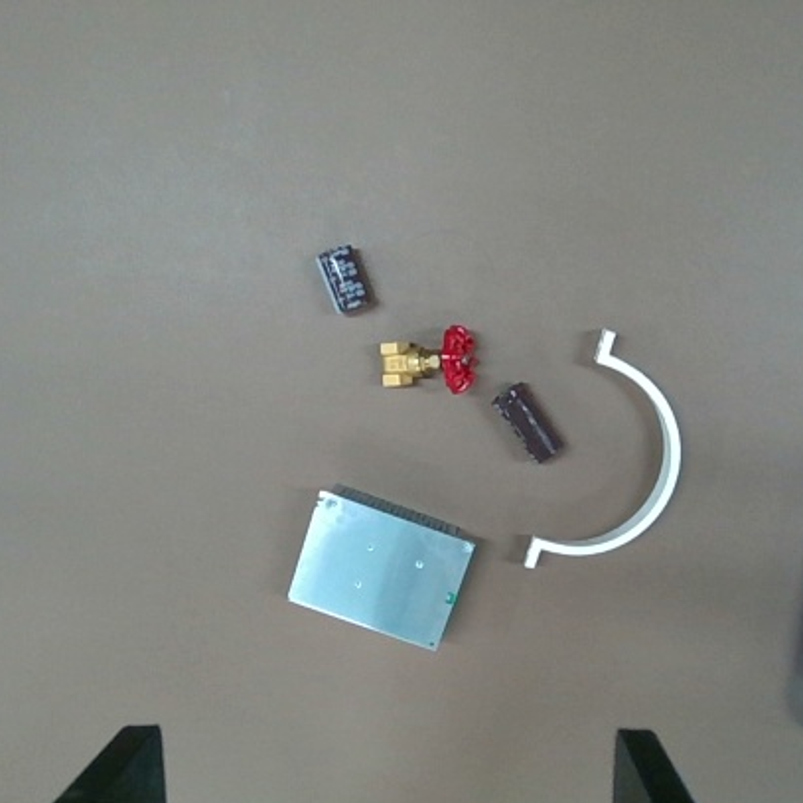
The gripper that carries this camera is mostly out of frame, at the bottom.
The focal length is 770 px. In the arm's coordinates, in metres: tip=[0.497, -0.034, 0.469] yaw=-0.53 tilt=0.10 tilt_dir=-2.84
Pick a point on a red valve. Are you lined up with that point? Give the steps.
Red valve: pixel (458, 360)
Spot straight below the gripper: (464, 463)
Offset right in the image ≈ -0.002 m
Offset up in the image ≈ 0.084 m
Image right, in the arm's axes = (cos(yaw), sin(yaw)) = (cos(-0.53), sin(-0.53)) = (0.863, -0.506)
Image up, in the arm's axes = (-sin(yaw), cos(yaw)) = (0.506, 0.863)
Move = offset right · image right + offset up · image up = -0.002 · (0.863, -0.506) + 0.084 · (0.506, 0.863) = (0.041, 0.074) m
Goal = tip + move = (0.497, -0.034) + (0.041, 0.074) = (0.538, 0.040) m
Length of the move = √(0.041² + 0.074²) = 0.085 m
Lined up (within 0.02 m)? 0.085 ≥ 0.02, so no
